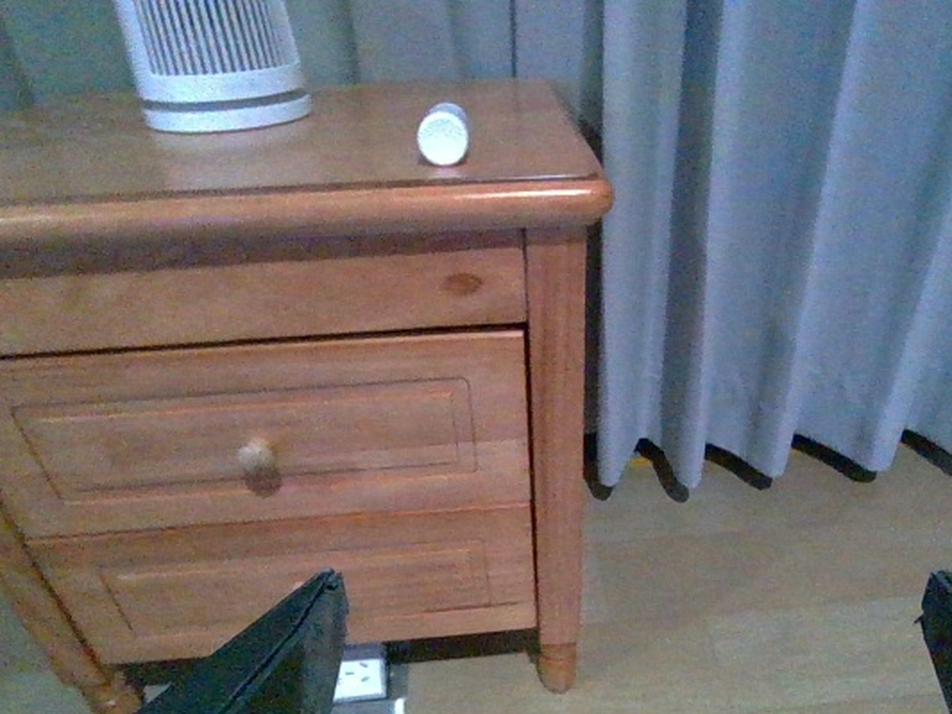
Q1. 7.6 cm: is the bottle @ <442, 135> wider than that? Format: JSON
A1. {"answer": false}

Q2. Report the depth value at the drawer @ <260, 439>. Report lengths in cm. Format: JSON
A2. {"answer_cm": 50.6}

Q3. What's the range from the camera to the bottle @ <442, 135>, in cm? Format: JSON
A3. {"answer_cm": 43.2}

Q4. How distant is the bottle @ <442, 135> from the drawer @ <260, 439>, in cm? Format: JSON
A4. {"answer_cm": 24.6}

